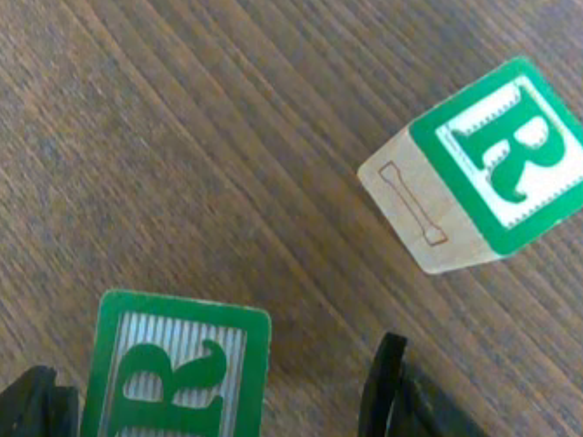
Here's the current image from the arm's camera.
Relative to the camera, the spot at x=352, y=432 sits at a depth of 0.13 meters.
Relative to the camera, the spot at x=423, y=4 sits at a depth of 0.16 meters.
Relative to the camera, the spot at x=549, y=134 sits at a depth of 0.12 meters.
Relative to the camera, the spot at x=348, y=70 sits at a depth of 0.15 meters.
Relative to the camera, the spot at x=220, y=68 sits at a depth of 0.14 meters.
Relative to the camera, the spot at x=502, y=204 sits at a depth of 0.11 meters.
